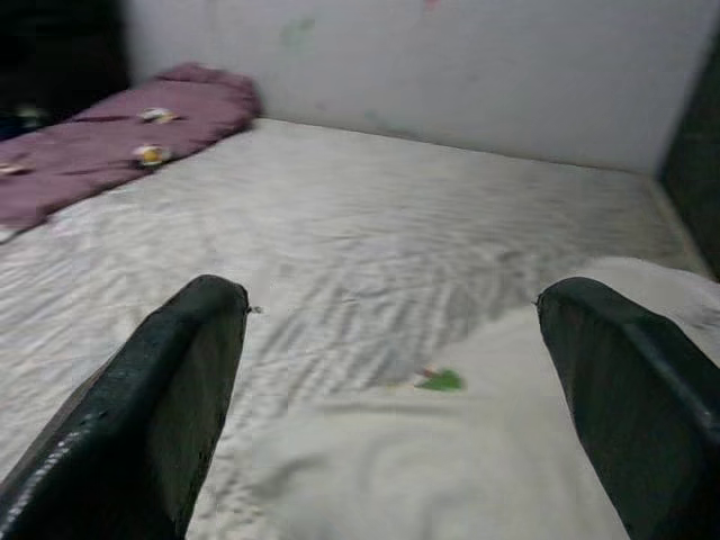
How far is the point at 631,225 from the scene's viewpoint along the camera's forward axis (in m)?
1.008

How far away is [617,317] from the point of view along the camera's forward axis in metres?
0.078

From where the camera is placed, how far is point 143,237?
34.96 inches

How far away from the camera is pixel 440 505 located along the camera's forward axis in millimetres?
319

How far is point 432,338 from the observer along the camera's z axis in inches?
26.74

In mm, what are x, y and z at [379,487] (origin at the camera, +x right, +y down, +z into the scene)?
(16, 169, 347)

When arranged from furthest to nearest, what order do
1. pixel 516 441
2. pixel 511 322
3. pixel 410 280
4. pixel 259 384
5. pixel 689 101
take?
pixel 689 101 → pixel 410 280 → pixel 259 384 → pixel 511 322 → pixel 516 441

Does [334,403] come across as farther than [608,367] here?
Yes

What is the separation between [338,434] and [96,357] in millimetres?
398

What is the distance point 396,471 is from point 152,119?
4.601 feet

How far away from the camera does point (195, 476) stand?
0.248ft

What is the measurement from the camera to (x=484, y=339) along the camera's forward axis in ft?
1.600

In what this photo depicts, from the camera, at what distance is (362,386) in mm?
592

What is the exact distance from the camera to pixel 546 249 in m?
0.910

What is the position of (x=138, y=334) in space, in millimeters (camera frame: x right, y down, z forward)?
(-33, 11, 70)

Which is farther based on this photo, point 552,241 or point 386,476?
point 552,241

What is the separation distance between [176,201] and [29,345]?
18.59 inches

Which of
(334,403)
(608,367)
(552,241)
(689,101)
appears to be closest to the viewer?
(608,367)

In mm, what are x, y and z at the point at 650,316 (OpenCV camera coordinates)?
(49, 9, 77)

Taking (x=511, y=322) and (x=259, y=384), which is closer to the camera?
(x=511, y=322)

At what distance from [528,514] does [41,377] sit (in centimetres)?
58.5

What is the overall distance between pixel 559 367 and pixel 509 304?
2.260 feet

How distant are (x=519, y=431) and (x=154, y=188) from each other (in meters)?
1.001
